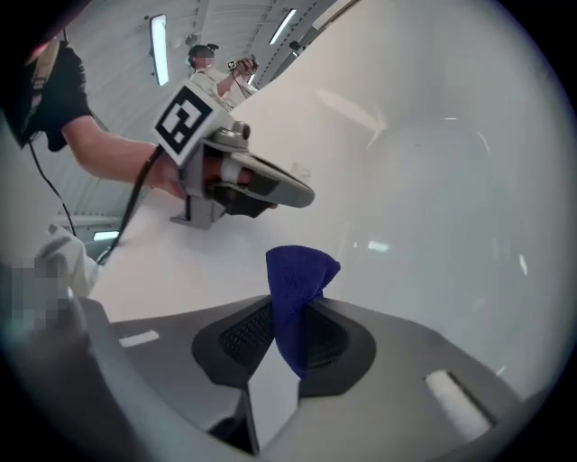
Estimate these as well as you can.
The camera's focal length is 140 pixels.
Which of the spot at pixel [249, 205] or the spot at pixel [246, 171] is the shorter distance from the camera? -> It's the spot at pixel [246, 171].
Estimate how far the spot at pixel [206, 180] lies from the spot at pixel [280, 198] in the physical scene. -> My estimate is 8.3 centimetres.
Camera distance of the spot at pixel [233, 172]? -> Roughly 12.9 centimetres.
Could you estimate how far the spot at pixel [280, 198] is from the camera? -> Roughly 14.9 centimetres from the viewpoint.
Tell me the distance between the spot at pixel [293, 195] and the spot at pixel [210, 190]. -> Around 9.6 centimetres, point to point.
